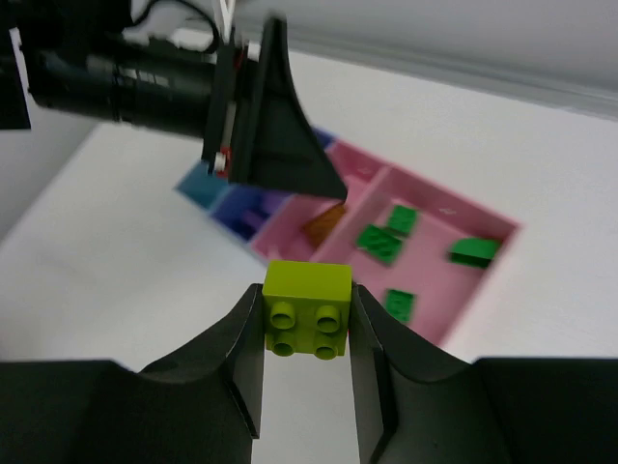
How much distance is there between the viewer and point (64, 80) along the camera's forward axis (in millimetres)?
222

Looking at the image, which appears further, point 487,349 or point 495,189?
point 495,189

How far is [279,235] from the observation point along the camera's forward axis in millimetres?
447

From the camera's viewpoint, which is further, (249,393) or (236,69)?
(236,69)

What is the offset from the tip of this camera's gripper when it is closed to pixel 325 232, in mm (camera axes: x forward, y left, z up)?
(321, -15, 27)

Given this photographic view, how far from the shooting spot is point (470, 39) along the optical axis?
53.7cm

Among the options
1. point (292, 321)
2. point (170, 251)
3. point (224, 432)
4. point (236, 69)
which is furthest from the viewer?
point (170, 251)

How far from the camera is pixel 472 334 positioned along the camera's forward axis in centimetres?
38.9

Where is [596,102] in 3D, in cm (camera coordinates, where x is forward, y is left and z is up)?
(46.3, -34.6, 16.5)

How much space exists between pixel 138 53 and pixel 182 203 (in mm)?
366

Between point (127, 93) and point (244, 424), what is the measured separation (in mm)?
218

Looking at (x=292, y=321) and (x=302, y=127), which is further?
(x=302, y=127)

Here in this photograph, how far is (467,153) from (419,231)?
0.124 metres

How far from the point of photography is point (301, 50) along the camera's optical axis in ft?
2.146

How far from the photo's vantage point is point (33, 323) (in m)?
0.566

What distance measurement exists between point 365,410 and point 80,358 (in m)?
0.544

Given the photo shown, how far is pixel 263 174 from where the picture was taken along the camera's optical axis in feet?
0.791

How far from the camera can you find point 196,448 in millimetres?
61

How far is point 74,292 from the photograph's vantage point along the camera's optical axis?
56.6 cm

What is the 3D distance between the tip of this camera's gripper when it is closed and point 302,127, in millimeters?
130

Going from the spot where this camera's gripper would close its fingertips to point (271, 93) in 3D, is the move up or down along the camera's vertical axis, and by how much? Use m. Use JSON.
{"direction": "up", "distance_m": 0.108}

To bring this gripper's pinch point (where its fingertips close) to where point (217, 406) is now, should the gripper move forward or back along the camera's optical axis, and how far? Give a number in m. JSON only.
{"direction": "back", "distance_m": 0.082}

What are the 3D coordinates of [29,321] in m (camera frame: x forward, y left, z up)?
(0.569, 0.434, -0.128)

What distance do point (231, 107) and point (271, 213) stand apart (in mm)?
251

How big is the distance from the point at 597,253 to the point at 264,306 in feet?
1.315

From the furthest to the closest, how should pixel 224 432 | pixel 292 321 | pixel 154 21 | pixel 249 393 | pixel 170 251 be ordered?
1. pixel 154 21
2. pixel 170 251
3. pixel 292 321
4. pixel 249 393
5. pixel 224 432

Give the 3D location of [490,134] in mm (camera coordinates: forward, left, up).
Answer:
(478, -220, 129)
